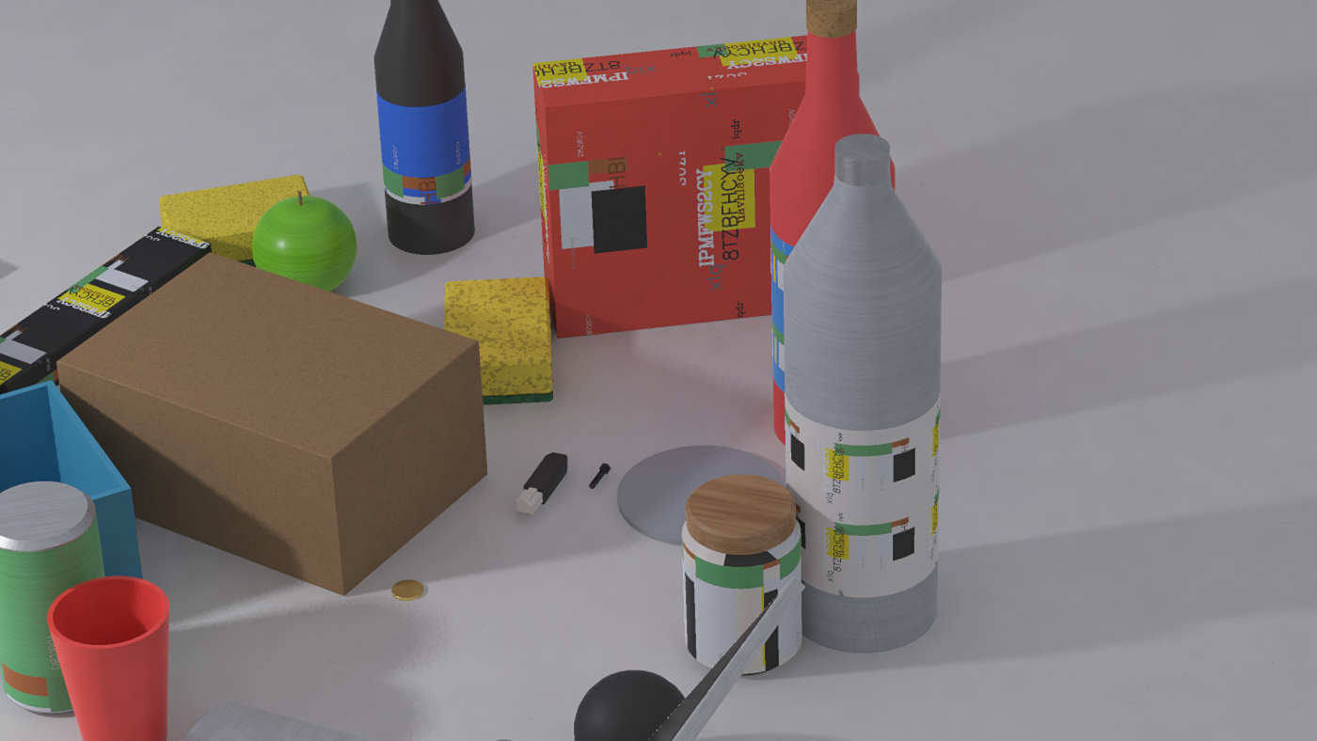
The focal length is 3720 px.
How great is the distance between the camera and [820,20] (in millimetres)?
2184

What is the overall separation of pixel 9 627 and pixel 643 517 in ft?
1.311

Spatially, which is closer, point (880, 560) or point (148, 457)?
point (880, 560)

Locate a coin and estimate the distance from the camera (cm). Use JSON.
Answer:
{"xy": [407, 590], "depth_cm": 221.7}

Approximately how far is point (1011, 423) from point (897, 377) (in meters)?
0.310

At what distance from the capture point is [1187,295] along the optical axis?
2473 millimetres

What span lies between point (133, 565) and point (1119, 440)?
618mm

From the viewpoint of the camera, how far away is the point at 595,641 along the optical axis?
2172 millimetres

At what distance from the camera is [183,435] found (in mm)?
2227

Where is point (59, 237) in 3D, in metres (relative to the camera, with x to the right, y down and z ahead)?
(-0.415, -0.092, 2.581)

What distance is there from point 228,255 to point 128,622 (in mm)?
483

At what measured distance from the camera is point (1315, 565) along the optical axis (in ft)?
7.263

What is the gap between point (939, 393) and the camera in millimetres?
2098

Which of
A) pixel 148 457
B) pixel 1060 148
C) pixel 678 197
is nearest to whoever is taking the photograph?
pixel 148 457

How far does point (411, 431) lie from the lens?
87.75 inches

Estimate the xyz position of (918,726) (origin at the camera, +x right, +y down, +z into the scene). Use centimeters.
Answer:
(14.6, 20.0, 209.7)

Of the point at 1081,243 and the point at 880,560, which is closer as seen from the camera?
the point at 880,560

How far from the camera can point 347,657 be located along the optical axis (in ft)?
7.107
